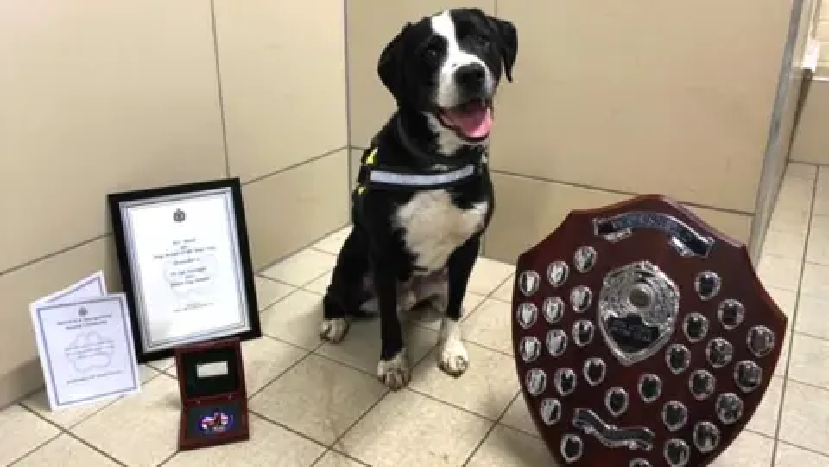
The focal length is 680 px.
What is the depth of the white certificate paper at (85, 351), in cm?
127.1
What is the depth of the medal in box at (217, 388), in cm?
124.1
